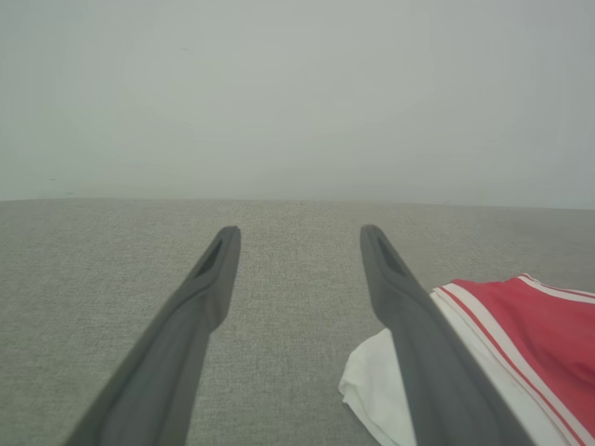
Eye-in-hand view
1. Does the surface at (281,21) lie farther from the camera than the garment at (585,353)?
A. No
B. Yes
B
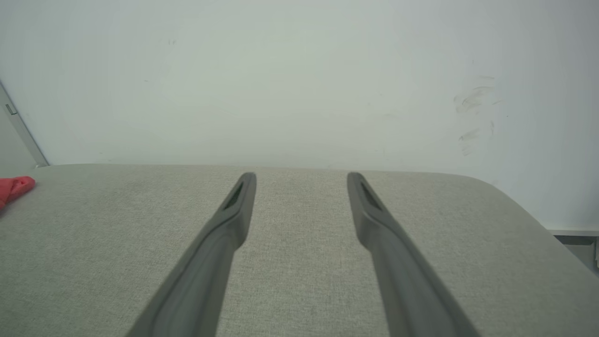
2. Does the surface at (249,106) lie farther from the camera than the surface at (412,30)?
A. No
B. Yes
B
